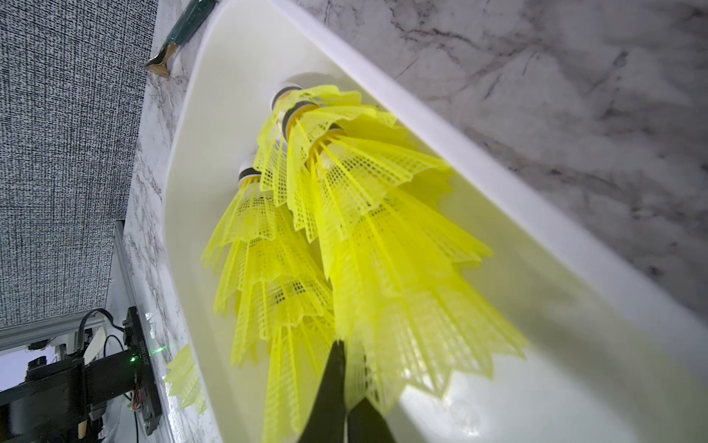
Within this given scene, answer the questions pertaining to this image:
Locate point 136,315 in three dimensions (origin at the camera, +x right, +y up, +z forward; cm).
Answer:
(-39.3, -17.6, 46.6)

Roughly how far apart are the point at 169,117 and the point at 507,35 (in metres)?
0.403

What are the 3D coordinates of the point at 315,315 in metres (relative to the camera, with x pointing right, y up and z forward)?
(-0.015, -0.048, 0.129)

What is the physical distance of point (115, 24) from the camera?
40.7 cm

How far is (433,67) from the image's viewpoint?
118 mm

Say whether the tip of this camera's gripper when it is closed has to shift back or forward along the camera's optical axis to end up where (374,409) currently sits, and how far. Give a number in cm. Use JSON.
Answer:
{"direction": "back", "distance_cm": 3.2}

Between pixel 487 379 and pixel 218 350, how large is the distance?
0.448ft

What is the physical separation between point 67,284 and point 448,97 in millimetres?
898

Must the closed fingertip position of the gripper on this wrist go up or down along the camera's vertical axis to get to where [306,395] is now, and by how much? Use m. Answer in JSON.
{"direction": "down", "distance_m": 0.026}

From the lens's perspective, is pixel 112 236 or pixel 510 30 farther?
pixel 112 236

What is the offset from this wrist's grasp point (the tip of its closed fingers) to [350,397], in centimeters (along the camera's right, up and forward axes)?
(0.1, 0.4, -2.7)

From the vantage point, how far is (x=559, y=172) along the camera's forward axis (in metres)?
0.090

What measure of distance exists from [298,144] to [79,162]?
62.2 centimetres

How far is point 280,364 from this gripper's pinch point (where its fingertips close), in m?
0.046

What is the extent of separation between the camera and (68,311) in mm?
643

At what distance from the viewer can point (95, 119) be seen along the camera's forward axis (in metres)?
0.461

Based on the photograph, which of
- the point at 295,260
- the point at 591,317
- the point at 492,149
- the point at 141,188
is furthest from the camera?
the point at 141,188

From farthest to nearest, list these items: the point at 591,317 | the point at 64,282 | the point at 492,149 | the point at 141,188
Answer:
1. the point at 64,282
2. the point at 141,188
3. the point at 492,149
4. the point at 591,317

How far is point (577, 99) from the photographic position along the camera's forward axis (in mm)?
87

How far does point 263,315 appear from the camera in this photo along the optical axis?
131mm

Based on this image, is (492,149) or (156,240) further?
(156,240)

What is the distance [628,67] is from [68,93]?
676mm

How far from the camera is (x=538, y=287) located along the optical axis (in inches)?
3.60

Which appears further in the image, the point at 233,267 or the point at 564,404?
the point at 233,267

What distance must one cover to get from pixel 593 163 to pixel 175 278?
0.692ft

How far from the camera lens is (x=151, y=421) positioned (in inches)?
15.22

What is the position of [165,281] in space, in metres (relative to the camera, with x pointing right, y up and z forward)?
(-0.267, -0.092, 0.367)
